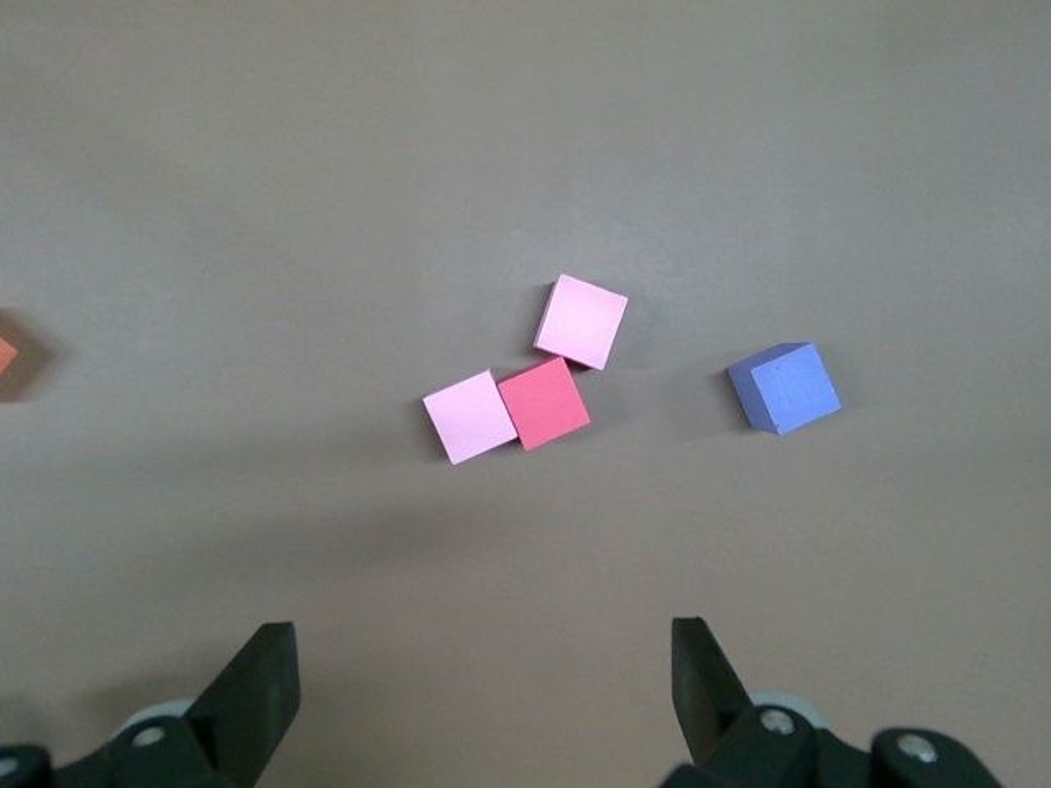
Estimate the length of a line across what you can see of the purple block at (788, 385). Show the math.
True span ≈ 7.3 cm
Edges: (744, 405), (825, 370)
Apparent span = √((825 - 744)² + (405 - 370)²) = 88 px
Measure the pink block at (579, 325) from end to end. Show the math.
True span ≈ 6.2 cm
Edges: (568, 357), (594, 284)
Apparent span = √((594 - 568)² + (357 - 284)²) = 77 px
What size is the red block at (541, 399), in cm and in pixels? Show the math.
True span ≈ 5.9 cm
Edges: (529, 370), (558, 436)
Apparent span = √((558 - 529)² + (436 - 370)²) = 72 px
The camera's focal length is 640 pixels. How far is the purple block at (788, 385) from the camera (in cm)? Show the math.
Depth = focal length · true span / apparent span = 640 · 7.3 / 88 = 53.1 cm
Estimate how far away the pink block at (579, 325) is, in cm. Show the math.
Depth = focal length · true span / apparent span = 640 · 6.2 / 77 = 51.5 cm
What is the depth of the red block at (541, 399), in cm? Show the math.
Depth = focal length · true span / apparent span = 640 · 5.9 / 72 = 52.4 cm
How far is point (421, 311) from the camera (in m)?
0.57
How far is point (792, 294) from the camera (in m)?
0.58
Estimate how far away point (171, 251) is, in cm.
56.1
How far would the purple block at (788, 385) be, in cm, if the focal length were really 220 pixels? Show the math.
Depth = focal length · true span / apparent span = 220 · 7.3 / 88 = 18.2 cm
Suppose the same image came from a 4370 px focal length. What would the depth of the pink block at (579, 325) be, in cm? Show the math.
Depth = focal length · true span / apparent span = 4370 · 6.2 / 77 = 351.9 cm
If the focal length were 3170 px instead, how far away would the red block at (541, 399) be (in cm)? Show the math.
Depth = focal length · true span / apparent span = 3170 · 5.9 / 72 = 259.8 cm
